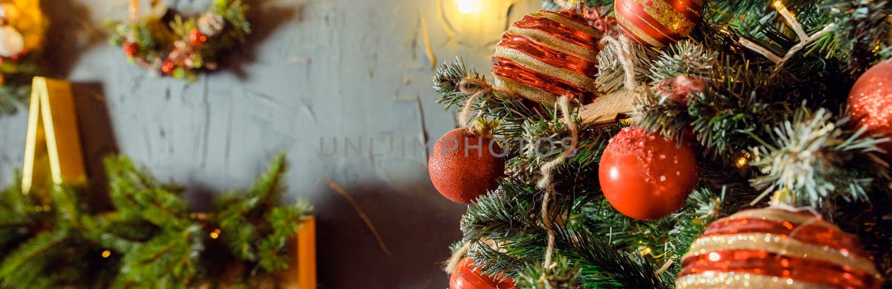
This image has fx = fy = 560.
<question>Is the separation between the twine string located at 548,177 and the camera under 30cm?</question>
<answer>No.</answer>
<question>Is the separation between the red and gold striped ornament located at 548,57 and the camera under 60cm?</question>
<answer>Yes.</answer>
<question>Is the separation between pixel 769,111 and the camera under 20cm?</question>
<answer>No.</answer>
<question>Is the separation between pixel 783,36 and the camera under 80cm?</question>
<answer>Yes.</answer>
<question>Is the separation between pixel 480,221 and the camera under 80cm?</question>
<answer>Yes.</answer>
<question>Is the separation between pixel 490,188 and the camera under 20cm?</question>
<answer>No.</answer>
